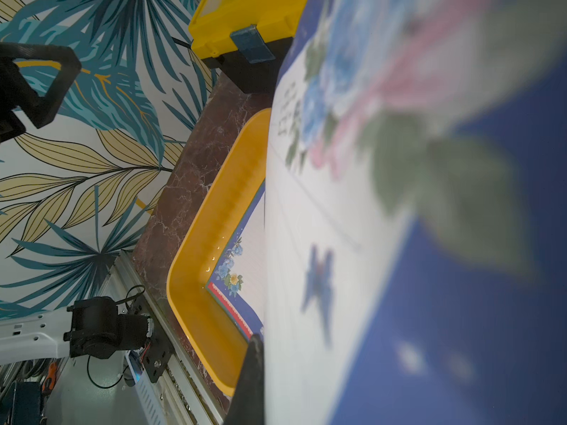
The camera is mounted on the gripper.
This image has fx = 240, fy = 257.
The spot at pixel (23, 388) has a depth from the camera of 64.7 cm.
Measured from the camera, the spot at pixel (242, 403) is 6.2 cm away.
The spot at pixel (138, 358) appears at a camera distance of 48.6 cm.
The actual distance between the spot at pixel (242, 403) and the spot at pixel (23, 388) is close to 106.3 cm.
